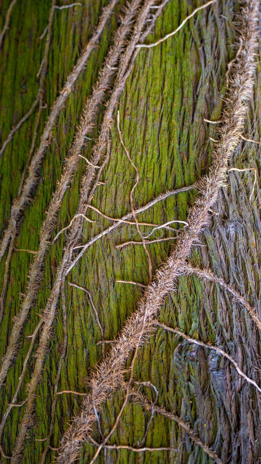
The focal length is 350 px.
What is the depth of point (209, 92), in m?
0.379
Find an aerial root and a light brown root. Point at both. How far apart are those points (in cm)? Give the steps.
Aerial root: pixel (131, 198), depth ≈ 36.3 cm
Light brown root: pixel (180, 250), depth ≈ 34.5 cm
Difference in the image plane ≈ 7.2 cm
Depth difference = 36.3 − 34.5 = 1.8 cm
Distance = √(difference in the image plane² + depth difference²) = √(7.2² + 1.8²) = 7.4 cm
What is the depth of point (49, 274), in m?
0.375
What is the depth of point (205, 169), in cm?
36.7
